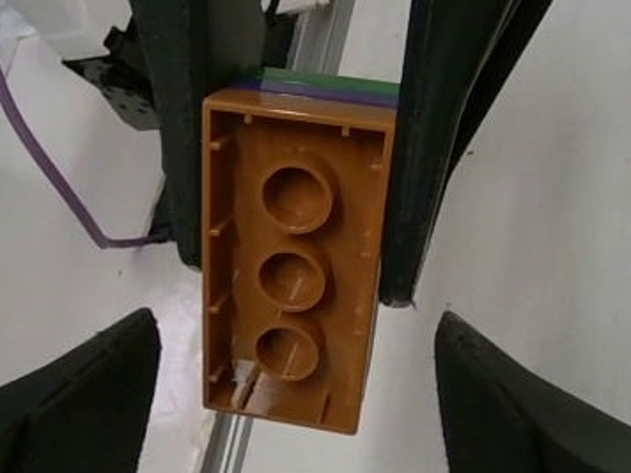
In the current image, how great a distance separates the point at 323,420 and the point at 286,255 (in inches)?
1.36

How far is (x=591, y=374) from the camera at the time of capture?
0.334 metres

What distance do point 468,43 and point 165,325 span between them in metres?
0.447

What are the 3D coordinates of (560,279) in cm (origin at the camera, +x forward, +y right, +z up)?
(36.1, 12.9, -2.2)

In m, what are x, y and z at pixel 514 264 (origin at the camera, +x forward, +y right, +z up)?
(0.380, 0.110, -0.016)

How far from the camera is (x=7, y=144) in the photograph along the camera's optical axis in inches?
31.45

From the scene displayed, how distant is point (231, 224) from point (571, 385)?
263mm

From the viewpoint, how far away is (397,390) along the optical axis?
15.43 inches

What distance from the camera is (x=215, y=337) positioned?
0.440ft

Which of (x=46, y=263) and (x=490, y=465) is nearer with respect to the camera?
(x=490, y=465)

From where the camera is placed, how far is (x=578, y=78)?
401mm

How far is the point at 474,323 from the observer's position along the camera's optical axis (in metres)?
0.381

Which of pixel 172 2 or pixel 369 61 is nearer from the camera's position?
pixel 172 2

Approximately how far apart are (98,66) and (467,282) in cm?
26.1

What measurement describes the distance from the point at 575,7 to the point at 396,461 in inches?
11.40

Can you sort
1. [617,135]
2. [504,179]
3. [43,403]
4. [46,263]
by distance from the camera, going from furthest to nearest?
1. [46,263]
2. [504,179]
3. [617,135]
4. [43,403]

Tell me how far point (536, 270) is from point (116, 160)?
419mm

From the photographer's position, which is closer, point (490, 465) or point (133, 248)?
point (490, 465)

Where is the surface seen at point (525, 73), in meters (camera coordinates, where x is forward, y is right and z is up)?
(0.424, 0.129, 0.100)

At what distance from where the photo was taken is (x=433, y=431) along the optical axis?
0.370 meters

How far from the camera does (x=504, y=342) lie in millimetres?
366

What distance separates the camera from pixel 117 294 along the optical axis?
1.863 feet

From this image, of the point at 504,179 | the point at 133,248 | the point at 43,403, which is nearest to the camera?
the point at 43,403
